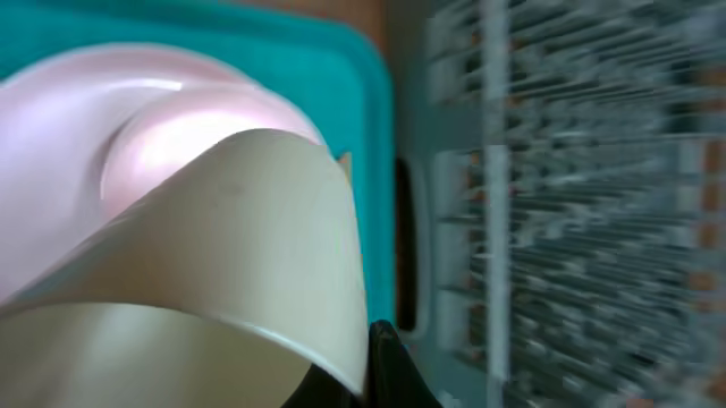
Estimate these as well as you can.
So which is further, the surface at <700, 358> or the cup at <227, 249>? the surface at <700, 358>
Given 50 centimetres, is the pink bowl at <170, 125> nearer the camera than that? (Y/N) Y
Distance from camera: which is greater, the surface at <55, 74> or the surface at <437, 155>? the surface at <437, 155>
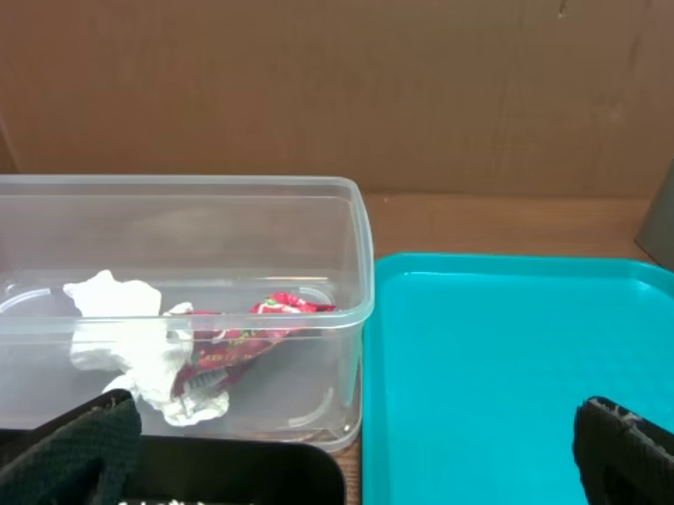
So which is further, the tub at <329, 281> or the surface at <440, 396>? the tub at <329, 281>
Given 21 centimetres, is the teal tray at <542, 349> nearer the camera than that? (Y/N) N
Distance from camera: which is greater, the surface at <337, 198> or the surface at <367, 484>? the surface at <337, 198>
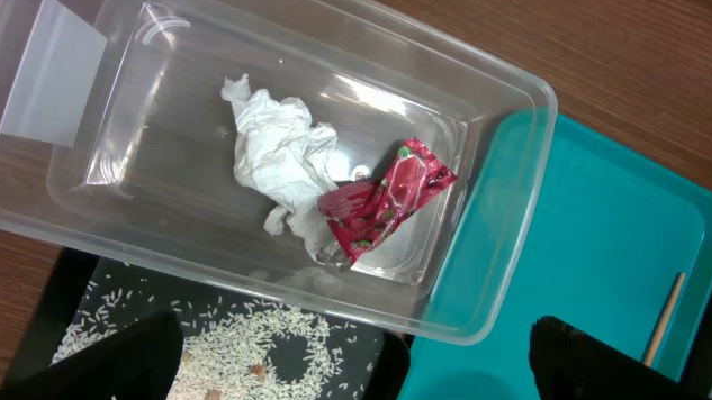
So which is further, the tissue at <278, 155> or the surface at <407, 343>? the surface at <407, 343>
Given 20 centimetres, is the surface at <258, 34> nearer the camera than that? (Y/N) N
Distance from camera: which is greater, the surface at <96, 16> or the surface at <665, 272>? the surface at <665, 272>
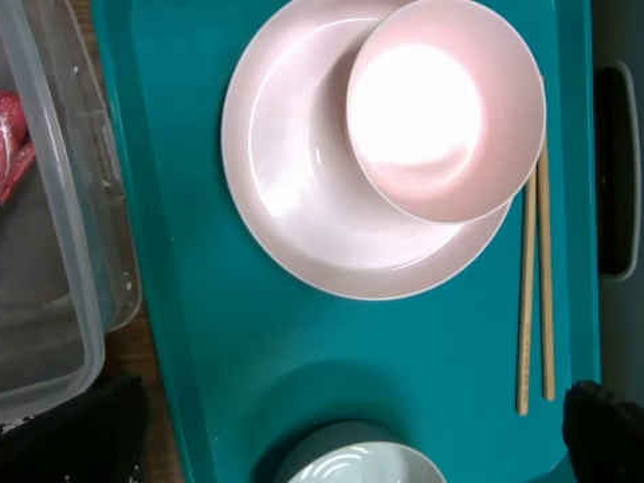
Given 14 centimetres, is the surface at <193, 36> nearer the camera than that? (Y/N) N
